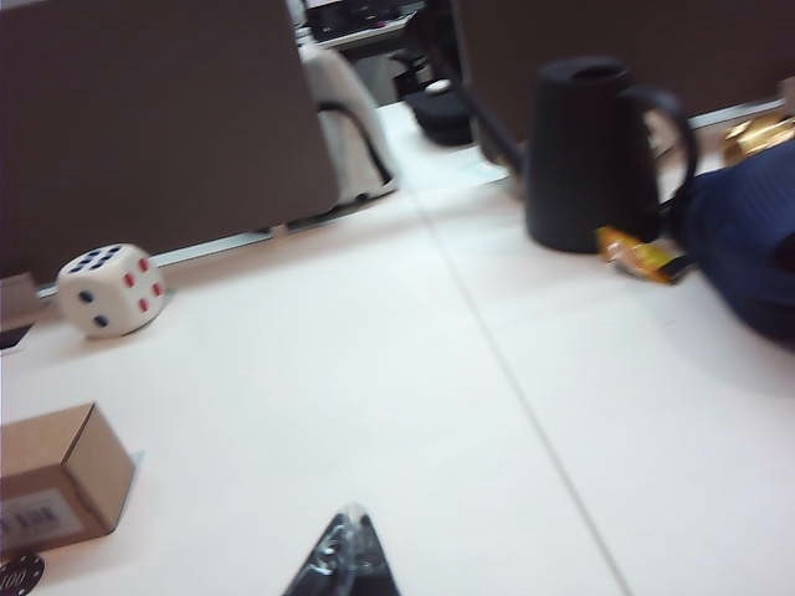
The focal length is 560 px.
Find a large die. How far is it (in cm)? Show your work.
Pixel: (112, 291)
Edges: (93, 251), (129, 332)
Size in pixels = sqrt((129 - 93)^2 + (332 - 251)^2) = 89 px
Real size ≈ 10.2 cm
Depth = focal length * real size / size in pixels = 560 * 10.2 / 89 = 64.2 cm
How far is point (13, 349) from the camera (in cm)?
66.8
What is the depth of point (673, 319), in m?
0.456
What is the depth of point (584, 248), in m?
0.577
